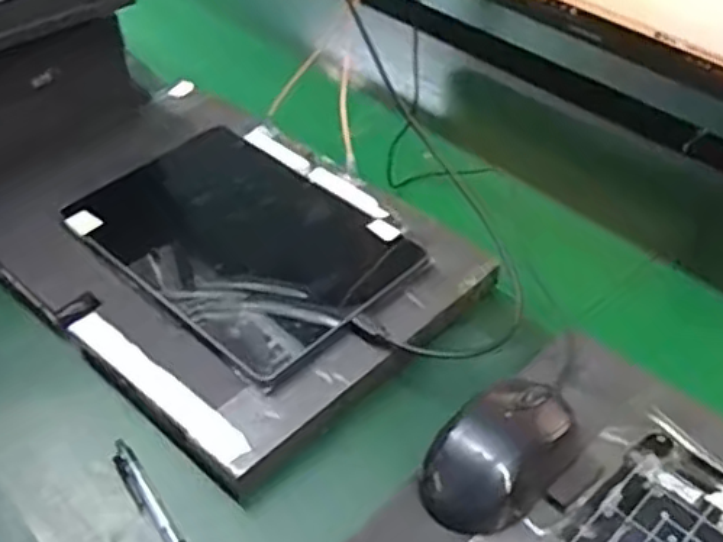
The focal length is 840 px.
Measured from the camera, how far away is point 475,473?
48.2cm

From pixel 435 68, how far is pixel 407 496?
0.571 m

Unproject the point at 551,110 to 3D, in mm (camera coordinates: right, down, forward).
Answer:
(203, -171, 900)

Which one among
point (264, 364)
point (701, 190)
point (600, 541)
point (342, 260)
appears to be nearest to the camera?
point (600, 541)

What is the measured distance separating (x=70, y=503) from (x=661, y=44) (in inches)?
25.67

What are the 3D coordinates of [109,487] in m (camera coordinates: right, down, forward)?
(-0.157, 0.135, 0.528)

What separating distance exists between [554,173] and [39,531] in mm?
627

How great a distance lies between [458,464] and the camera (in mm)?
485

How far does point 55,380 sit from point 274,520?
0.190m

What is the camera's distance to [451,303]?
0.612 meters

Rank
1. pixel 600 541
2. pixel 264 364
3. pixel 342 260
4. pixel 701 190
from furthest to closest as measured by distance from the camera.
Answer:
pixel 701 190 → pixel 342 260 → pixel 264 364 → pixel 600 541

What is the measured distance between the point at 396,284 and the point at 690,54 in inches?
15.44

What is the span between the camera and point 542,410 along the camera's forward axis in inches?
19.92

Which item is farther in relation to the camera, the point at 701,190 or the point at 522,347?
the point at 701,190

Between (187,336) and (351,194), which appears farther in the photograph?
(351,194)

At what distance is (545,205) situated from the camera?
71.9 cm

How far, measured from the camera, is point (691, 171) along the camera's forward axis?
833 mm

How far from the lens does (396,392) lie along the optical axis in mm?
580

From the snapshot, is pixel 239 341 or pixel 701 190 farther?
pixel 701 190

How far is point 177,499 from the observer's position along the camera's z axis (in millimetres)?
520

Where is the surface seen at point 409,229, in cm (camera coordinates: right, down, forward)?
(3.7, -3.2, 66.0)

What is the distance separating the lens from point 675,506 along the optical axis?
49.0cm

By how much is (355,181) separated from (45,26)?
10.42 inches
